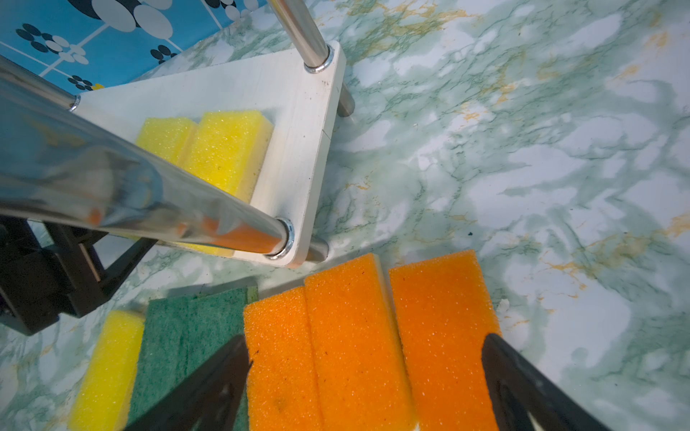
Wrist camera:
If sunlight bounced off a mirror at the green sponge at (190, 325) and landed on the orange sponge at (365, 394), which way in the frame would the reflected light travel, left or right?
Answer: Right.
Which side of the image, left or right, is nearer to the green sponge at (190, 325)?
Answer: Left.
